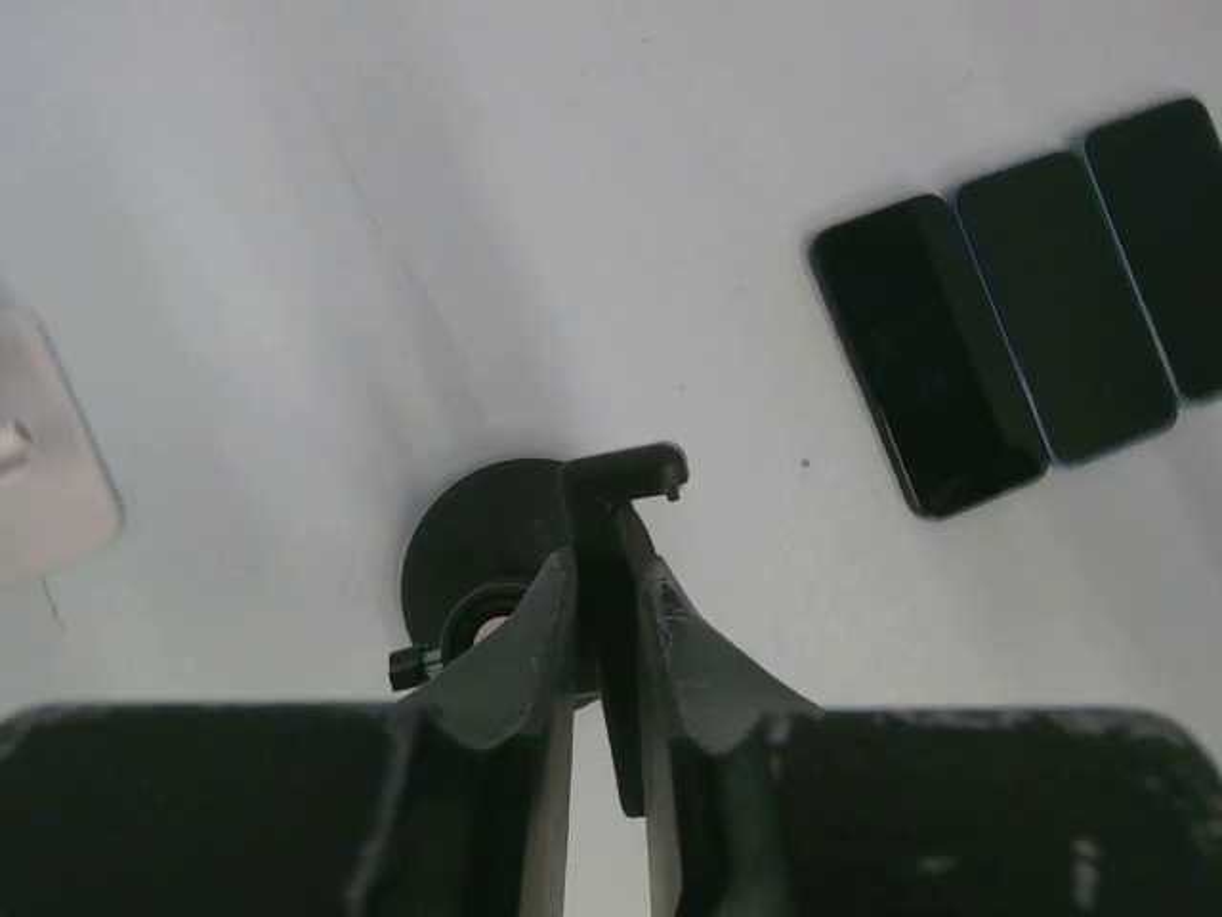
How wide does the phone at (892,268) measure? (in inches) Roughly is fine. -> To fit around the phone at (892,268), the fingers should spread 3 inches.
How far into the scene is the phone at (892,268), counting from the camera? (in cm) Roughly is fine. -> Looking through the camera, the phone at (892,268) is about 35 centimeters away.
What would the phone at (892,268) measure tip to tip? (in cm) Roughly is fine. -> Measured along its longest side, the phone at (892,268) is about 14 centimeters.
